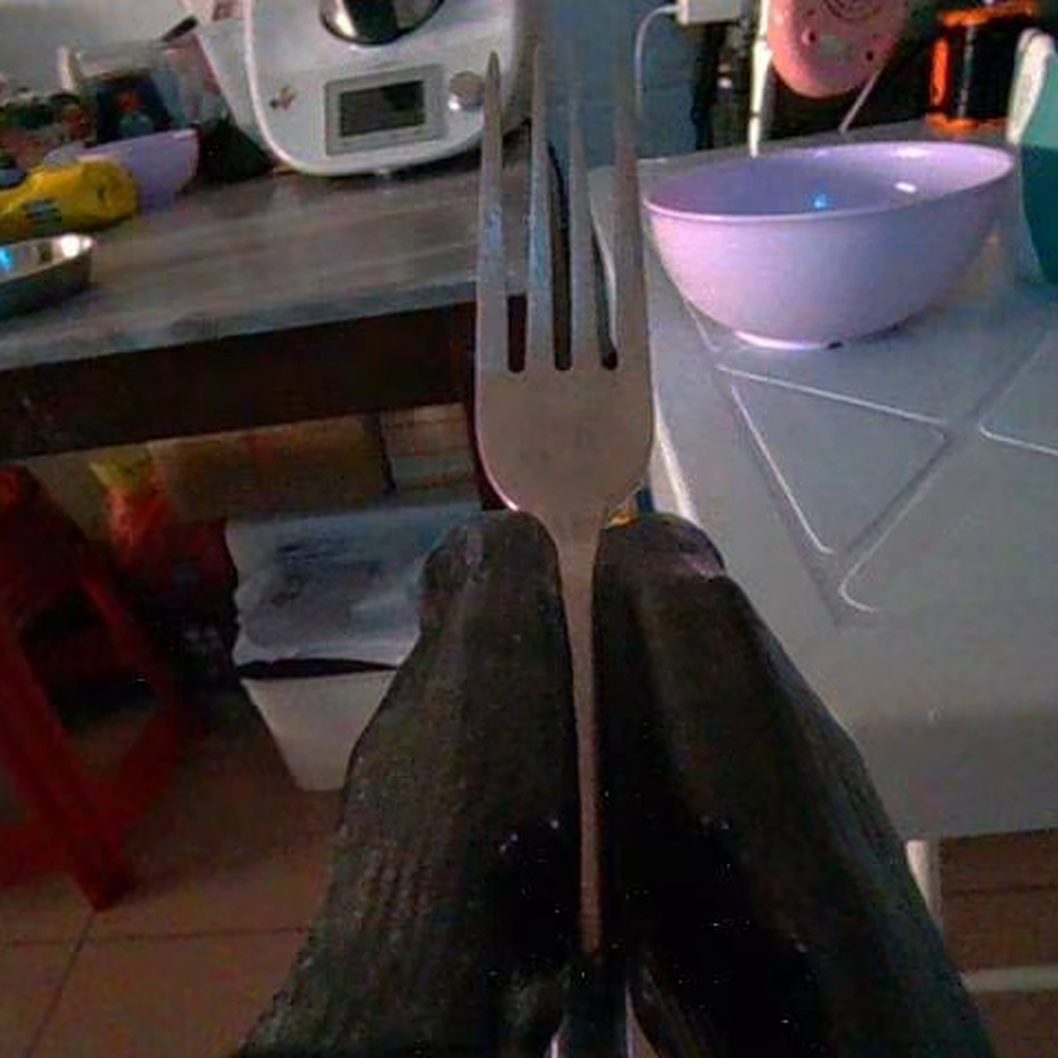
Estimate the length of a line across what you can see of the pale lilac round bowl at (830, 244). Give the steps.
True size ≈ 11.9 cm
Endpoints: (659, 254), (989, 235)
Apparent size = √((989 - 659)² + (254 - 235)²) = 331 px
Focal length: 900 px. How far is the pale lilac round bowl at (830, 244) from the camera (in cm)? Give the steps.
Depth = focal length · true size / apparent size = 900 · 11.9 / 331 = 32.4 cm
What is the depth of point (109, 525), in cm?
124.7
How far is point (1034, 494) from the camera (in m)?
0.256
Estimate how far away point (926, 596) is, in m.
0.225
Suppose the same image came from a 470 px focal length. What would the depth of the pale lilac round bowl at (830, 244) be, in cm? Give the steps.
Depth = focal length · true size / apparent size = 470 · 11.9 / 331 = 16.9 cm
